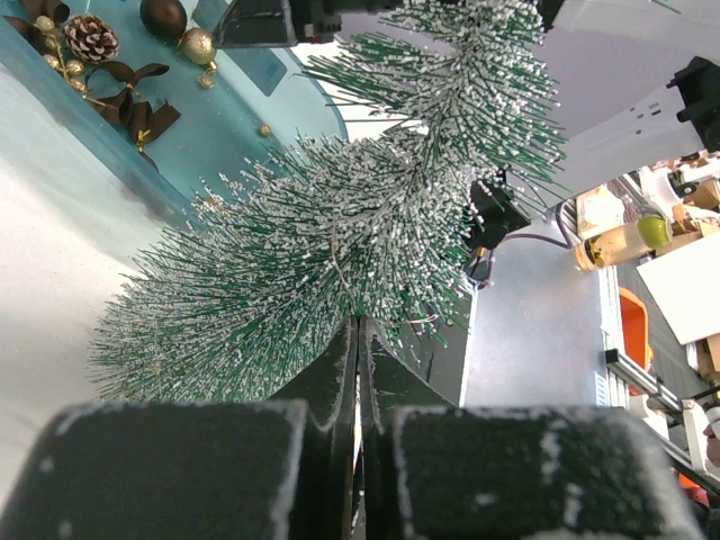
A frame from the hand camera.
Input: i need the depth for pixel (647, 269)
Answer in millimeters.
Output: 3332 mm.
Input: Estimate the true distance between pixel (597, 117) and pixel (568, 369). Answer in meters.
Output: 0.462 m.
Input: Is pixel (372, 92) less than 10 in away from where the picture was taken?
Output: Yes.
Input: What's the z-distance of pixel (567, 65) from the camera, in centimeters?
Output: 70.1 cm.
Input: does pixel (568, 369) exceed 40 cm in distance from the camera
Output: Yes.
